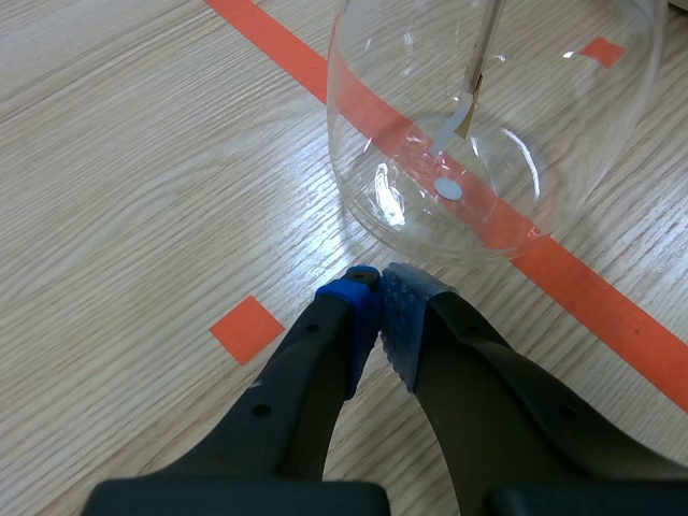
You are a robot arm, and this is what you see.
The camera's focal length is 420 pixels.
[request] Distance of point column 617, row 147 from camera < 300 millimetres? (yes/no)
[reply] Yes.
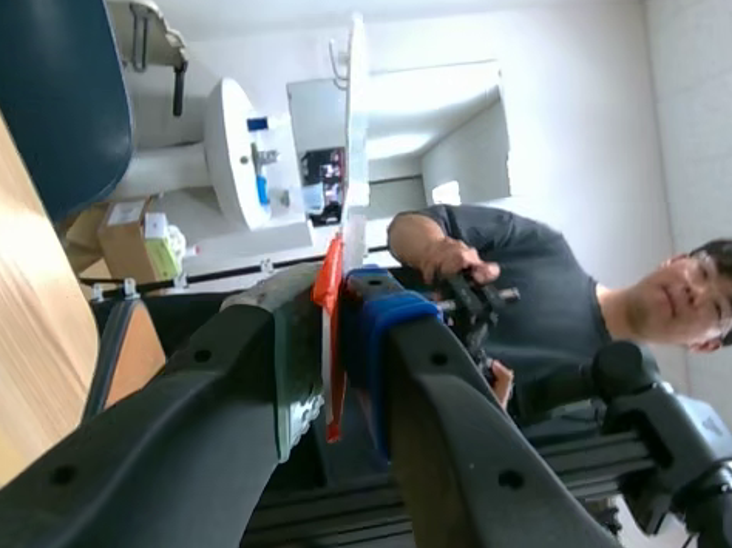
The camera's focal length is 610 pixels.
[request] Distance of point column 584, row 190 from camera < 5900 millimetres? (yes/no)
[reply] Yes.
